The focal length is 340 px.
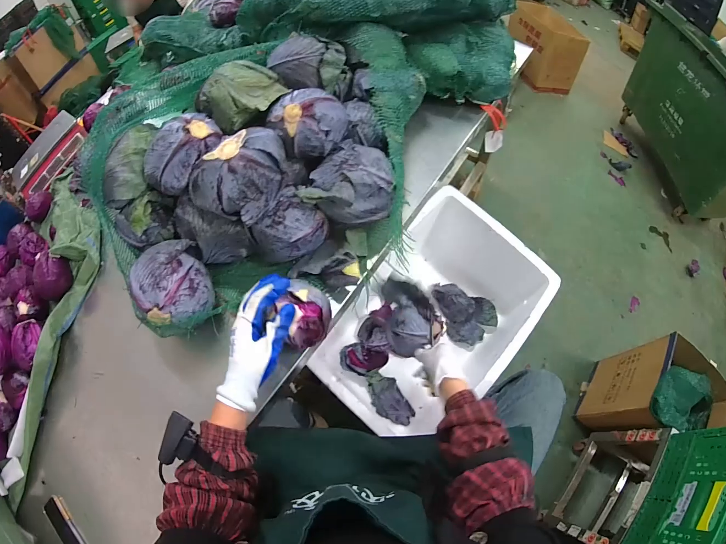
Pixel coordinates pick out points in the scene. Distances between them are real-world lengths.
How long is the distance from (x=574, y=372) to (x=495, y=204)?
0.924 meters

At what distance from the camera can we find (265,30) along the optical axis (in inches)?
22.49

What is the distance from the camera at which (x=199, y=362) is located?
0.499m

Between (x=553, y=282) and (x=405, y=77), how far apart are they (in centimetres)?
60.8

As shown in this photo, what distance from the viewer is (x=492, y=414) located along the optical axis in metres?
0.416

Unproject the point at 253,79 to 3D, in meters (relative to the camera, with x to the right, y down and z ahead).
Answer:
(-0.176, -0.320, 0.471)

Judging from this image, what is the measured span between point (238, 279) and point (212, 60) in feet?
1.384

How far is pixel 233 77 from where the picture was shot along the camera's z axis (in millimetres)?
454

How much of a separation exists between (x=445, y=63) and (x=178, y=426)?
798 millimetres

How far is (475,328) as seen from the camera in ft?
3.299

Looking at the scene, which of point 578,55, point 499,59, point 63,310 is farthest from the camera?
point 578,55

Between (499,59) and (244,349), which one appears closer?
(244,349)

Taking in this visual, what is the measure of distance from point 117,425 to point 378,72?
807mm

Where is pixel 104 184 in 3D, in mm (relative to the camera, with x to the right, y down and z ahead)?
(-439, -154, 437)

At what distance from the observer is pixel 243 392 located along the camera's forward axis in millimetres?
377

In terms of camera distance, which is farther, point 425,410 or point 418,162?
point 425,410

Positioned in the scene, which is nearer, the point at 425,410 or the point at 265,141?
the point at 265,141

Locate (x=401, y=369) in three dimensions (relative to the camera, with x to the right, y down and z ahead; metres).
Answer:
(0.118, 0.293, 0.986)

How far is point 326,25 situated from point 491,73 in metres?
0.380

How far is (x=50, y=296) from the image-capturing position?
49.1 centimetres

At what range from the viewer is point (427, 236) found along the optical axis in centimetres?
101.5

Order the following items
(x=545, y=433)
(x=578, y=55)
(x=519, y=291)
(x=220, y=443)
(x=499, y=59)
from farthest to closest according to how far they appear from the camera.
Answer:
(x=578, y=55) → (x=519, y=291) → (x=499, y=59) → (x=545, y=433) → (x=220, y=443)

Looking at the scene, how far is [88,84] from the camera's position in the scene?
70.80 inches
